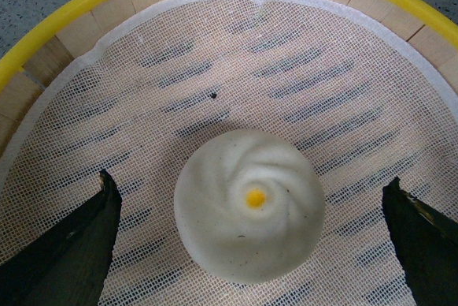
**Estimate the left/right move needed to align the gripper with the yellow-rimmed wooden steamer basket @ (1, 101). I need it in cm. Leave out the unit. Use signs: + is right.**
-8.7

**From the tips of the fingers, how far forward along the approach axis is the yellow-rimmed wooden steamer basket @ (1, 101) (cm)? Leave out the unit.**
2.4

